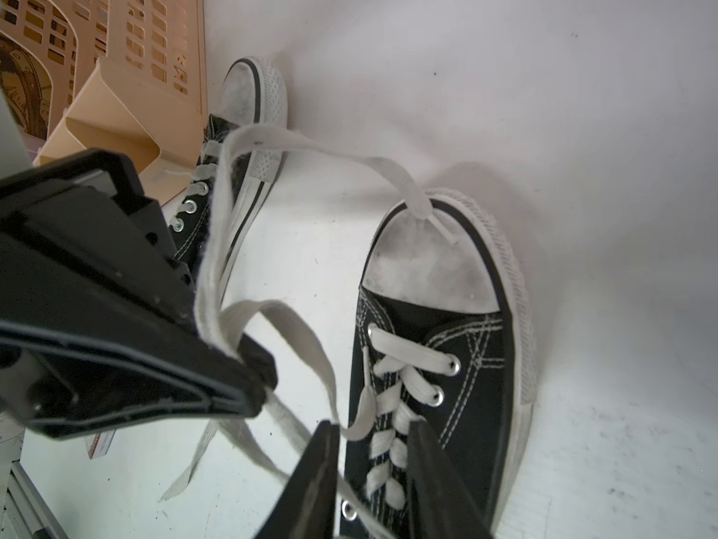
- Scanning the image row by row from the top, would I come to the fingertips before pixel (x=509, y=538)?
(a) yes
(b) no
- a
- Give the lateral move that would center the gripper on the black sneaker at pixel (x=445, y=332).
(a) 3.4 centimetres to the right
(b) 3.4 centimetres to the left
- a
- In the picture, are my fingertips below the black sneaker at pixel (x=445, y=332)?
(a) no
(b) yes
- b
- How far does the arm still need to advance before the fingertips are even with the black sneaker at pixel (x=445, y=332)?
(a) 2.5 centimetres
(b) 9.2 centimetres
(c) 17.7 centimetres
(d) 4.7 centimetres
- d
